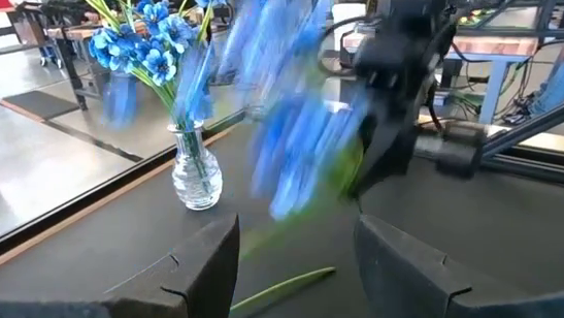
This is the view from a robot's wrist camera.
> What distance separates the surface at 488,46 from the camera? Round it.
approximately 140 cm
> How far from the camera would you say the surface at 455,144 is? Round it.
approximately 29 cm
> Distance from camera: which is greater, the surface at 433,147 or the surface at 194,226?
the surface at 194,226
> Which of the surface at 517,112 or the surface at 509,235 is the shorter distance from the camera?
the surface at 509,235
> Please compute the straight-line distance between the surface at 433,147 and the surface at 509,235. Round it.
approximately 23 cm
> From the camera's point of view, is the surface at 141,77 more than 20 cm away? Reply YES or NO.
YES
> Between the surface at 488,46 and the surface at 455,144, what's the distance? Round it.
approximately 139 cm
